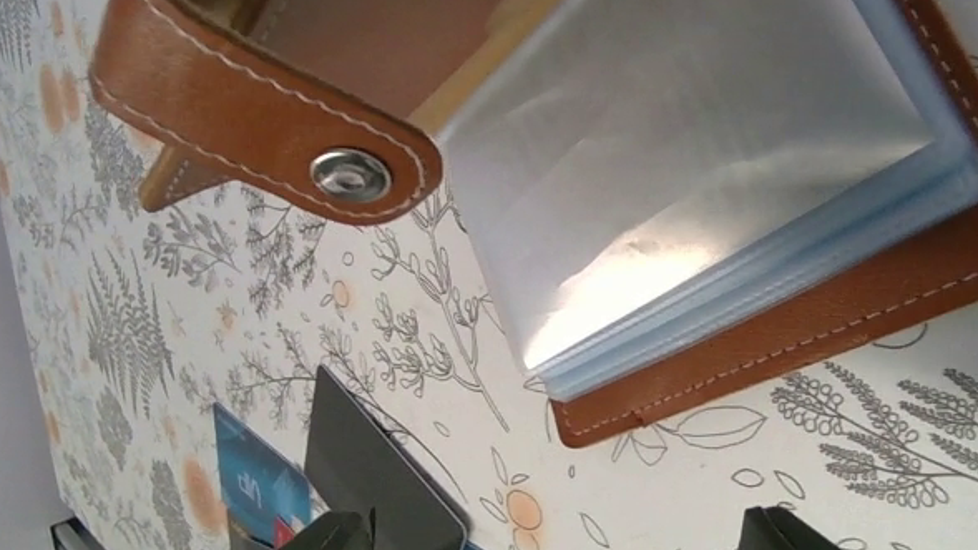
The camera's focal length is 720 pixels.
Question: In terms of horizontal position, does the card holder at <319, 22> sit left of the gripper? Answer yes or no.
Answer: Yes

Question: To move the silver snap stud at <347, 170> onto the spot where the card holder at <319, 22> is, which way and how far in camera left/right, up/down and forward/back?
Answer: Left by 11 mm; up by 26 mm; forward by 21 mm

